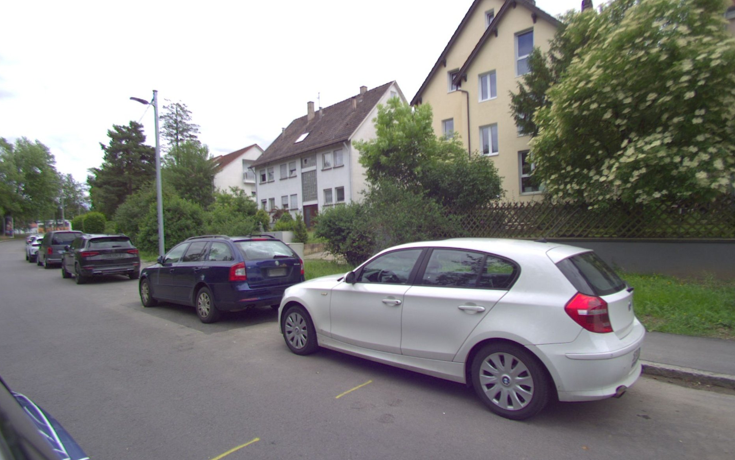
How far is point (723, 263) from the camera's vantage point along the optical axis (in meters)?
8.32

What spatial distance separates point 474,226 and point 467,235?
1.14 feet

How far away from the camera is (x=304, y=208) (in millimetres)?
33570

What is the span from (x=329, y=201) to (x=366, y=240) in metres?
21.1

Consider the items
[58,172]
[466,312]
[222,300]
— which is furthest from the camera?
[58,172]

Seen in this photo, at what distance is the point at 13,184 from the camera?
66.8 metres

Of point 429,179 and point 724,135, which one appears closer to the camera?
point 724,135

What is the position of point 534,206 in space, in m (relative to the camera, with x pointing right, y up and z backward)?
(8.47, 1.16, -20.00)

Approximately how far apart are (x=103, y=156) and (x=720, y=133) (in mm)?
64393

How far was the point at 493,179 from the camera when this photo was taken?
41.5 ft

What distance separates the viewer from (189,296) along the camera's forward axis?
22.1ft

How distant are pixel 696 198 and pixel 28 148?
330 feet

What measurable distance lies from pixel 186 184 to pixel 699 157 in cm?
4363

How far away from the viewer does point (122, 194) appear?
2181 inches

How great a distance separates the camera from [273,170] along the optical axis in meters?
35.8

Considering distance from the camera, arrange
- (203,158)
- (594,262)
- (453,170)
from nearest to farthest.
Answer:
(594,262), (453,170), (203,158)

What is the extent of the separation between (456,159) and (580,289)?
13931 mm

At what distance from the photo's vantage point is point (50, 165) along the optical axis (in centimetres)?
7703

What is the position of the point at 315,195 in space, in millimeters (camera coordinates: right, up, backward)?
(-4330, 2814, -32404)

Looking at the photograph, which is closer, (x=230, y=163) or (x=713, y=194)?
(x=713, y=194)

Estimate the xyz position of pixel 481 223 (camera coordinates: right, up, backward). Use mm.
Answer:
(3421, 205, -11844)

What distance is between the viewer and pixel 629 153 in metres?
9.64

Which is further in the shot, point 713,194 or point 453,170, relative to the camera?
point 453,170
